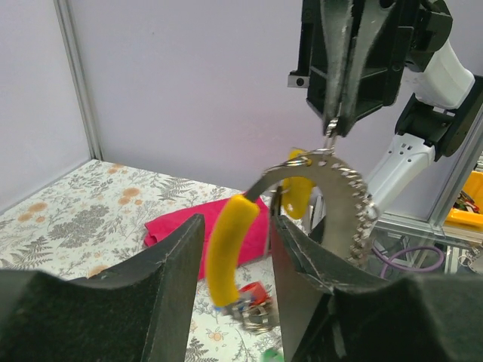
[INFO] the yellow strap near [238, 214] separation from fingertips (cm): 0.5
